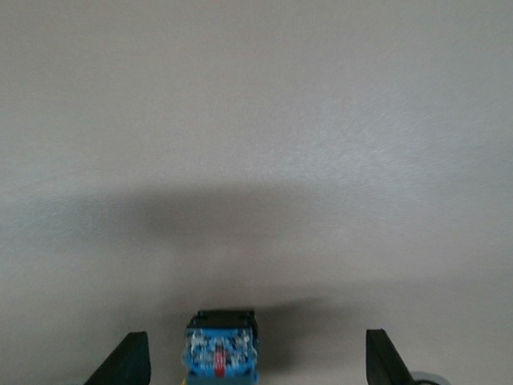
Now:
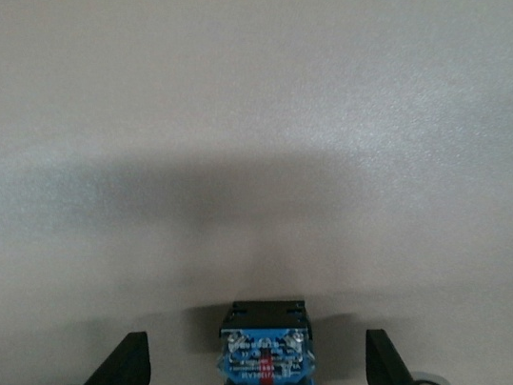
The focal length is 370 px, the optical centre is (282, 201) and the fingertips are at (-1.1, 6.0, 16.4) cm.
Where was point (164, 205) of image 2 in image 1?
[147, 232]
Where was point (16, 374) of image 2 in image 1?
[16, 368]
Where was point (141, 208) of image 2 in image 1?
[128, 234]
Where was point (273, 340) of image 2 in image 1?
[225, 338]
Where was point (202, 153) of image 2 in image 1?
[184, 187]
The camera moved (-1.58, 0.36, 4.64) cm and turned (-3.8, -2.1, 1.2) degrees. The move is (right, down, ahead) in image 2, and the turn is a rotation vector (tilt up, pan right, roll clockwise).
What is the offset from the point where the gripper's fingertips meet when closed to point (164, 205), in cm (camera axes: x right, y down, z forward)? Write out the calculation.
In image 1: (147, 232)
Lens distortion: small
Corrected for the turn = (147, 232) rotated by (3.8, 2.1, -1.2) degrees = (163, 210)
Shift in y = 210 - 205 = 5 px, too small to triangulate
Estimated depth ≈ 16.1 cm
Right of the camera = (x - centre x) * depth / focal length = (164 - 282) * 16.1 / 370 = -5.1 cm
Down from the camera = (y - centre y) * depth / focal length = (205 - 201) * 16.1 / 370 = 0.2 cm
From the fingertips = (right, down, depth) - fingertips = (-5.1, 0.2, 16.1) - (-1.1, 6.0, 16.4) = (-4.0, -5.8, -0.3) cm
Would the fingertips close on that exact spot? no
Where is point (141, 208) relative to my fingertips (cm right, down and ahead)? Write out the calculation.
In image 1: (128, 234)
Lens distortion: small
Corrected for the turn = (128, 234) rotated by (3.8, 2.1, -1.2) degrees = (145, 212)
Shift in x = 145 - 141 = 4 px, too small to triangulate
Estimated depth ≈ 16.1 cm
Right of the camera = (x - centre x) * depth / focal length = (141 - 282) * 16.1 / 370 = -6.1 cm
Down from the camera = (y - centre y) * depth / focal length = (208 - 201) * 16.1 / 370 = 0.3 cm
From the fingertips = (right, down, depth) - fingertips = (-6.1, 0.3, 16.1) - (-1.1, 6.0, 16.4) = (-5.0, -5.7, -0.3) cm
Would the fingertips close on that exact spot? no
